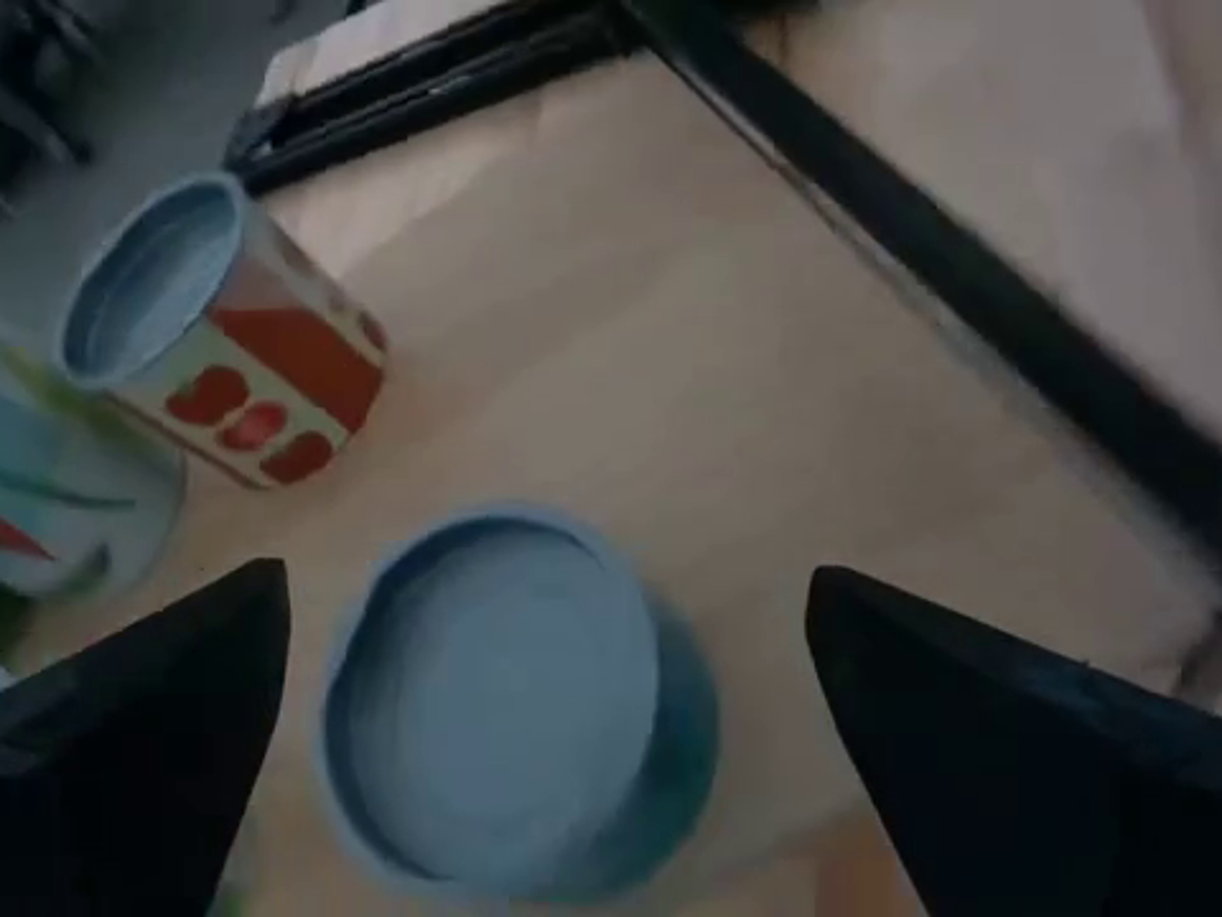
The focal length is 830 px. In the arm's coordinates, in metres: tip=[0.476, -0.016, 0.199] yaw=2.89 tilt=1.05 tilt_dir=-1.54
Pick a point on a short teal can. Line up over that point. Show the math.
Short teal can: at (515, 701)
Going straight down, the gripper lands at: (632, 675)
Gap right in the image ≈ -0.020 m
Gap up in the image ≈ 0.000 m
Image right, in the arm's axes = (cos(yaw), sin(yaw)) = (cos(2.89), sin(2.89)) = (-0.969, 0.249)
Image up, in the arm's axes = (-sin(yaw), cos(yaw)) = (-0.249, -0.969)
Move = gap right · image right + gap up · image up = -0.020 · (-0.969, 0.249) + 0.000 · (-0.249, -0.969) = (0.019, -0.005) m
Target = tip + move = (0.476, -0.016) + (0.019, -0.005) = (0.495, -0.021) m
Length of the move = √(0.019² + (-0.005)²) = 0.01965 m
Lined up before moving (within 0.02 m)? 0.01965 < 0.02, so yes
